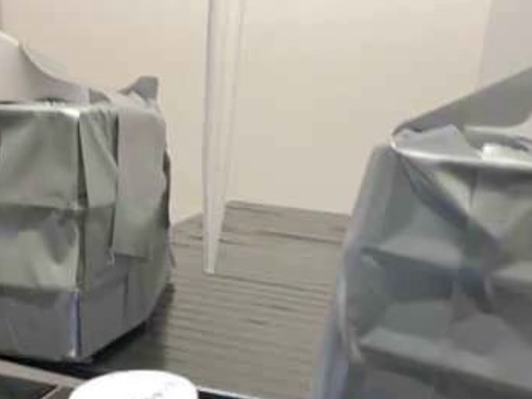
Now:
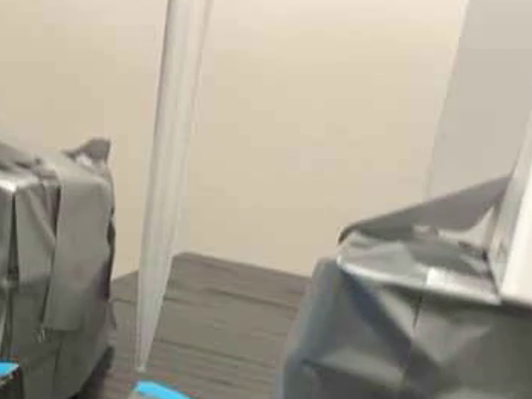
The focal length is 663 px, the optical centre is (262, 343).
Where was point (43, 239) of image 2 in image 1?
[106, 165]
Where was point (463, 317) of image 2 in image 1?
[520, 189]
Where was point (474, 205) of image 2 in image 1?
[526, 93]
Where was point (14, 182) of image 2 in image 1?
[77, 109]
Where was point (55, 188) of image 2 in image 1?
[113, 116]
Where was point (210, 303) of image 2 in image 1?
[261, 243]
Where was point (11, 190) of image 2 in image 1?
[75, 115]
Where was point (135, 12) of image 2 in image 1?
out of view
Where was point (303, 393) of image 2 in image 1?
[364, 282]
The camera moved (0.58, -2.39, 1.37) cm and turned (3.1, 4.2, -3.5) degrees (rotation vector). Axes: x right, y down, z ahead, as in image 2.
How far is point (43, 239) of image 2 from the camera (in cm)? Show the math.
Match in image 1: (106, 165)
Lens distortion: small
Corrected for the turn = (106, 165) rotated by (-3.1, -4.2, 3.5) degrees = (66, 189)
Shift in y = 189 − 239 = -50 px
Pixels from centre = 189 − 343 = -154 px
Depth = (focal length × move down − pixels from centre × move ahead) / shift = (663 × (-2.39) − (-154) × 1.37) / (-50) = (-1584.57 − (-210.98)) / (-50) = -1373.59 / (-50) = 27.5 cm
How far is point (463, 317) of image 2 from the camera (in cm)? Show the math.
Match in image 1: (520, 189)
Lens distortion: small
Corrected for the turn = (520, 189) rotated by (-3.1, -4.2, 3.5) degrees = (471, 244)
Shift in y = 244 − 317 = -73 px
Pixels from centre = 244 − 343 = -99 px
Depth = (focal length × move down − pixels from centre × move ahead) / shift = (663 × (-2.39) − (-99) × 1.37) / (-73) = (-1584.57 − (-135.63)) / (-73) = -1448.94 / (-73) = 19.8 cm
